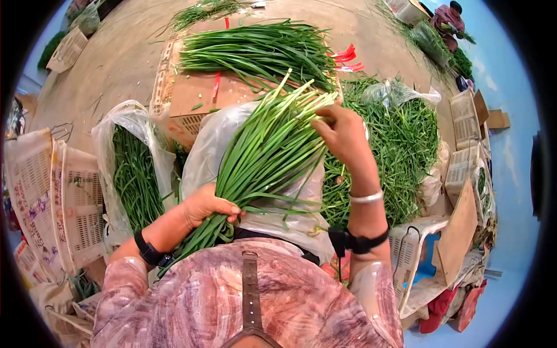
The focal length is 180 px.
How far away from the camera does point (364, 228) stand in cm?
26.2

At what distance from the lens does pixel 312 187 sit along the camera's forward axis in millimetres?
382

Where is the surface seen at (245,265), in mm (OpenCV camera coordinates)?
(-38, 122, 218)

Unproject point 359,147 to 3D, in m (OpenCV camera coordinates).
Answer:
(0.121, -0.040, 0.227)

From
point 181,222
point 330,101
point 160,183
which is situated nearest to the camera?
point 181,222

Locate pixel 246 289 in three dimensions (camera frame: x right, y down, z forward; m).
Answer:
(-0.033, 0.136, 0.180)

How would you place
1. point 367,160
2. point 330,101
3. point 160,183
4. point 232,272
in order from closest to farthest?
1. point 232,272
2. point 367,160
3. point 330,101
4. point 160,183

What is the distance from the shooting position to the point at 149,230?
255 millimetres

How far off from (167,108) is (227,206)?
35.6 cm

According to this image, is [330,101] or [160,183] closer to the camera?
[330,101]

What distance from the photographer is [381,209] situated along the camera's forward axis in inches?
9.76

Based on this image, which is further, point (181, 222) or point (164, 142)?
point (164, 142)

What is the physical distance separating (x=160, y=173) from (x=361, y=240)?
56.3 cm

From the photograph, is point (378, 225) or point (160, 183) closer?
point (378, 225)

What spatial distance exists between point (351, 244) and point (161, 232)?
1.125 feet

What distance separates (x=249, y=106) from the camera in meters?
0.366

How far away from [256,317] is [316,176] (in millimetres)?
303

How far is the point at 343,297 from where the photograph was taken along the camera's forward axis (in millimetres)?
188

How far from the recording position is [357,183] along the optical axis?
9.76 inches

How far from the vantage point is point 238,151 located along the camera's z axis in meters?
0.306

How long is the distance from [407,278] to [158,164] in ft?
3.532

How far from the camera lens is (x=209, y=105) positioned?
1.358ft

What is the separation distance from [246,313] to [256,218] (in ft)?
0.693
